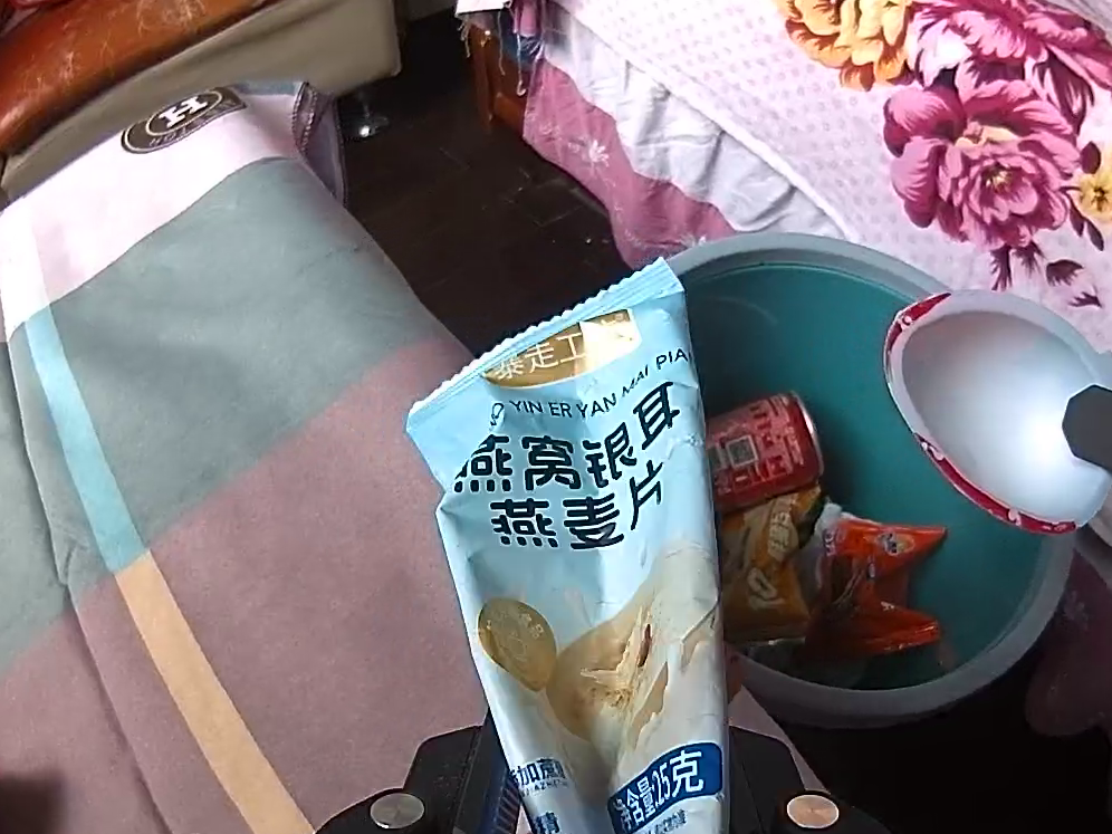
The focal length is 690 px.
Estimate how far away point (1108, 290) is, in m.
0.29
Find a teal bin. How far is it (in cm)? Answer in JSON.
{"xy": [974, 580], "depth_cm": 33.0}
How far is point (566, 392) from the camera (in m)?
0.08
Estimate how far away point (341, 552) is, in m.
0.19
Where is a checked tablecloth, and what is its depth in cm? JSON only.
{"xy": [192, 481], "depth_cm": 19.4}
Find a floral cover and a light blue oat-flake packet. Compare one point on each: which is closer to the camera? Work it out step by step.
Floral cover: at (1006, 67), depth ≈ 26.9 cm
Light blue oat-flake packet: at (583, 569), depth ≈ 8.7 cm
Depths: 8.7 < 26.9
Closer to the camera: light blue oat-flake packet
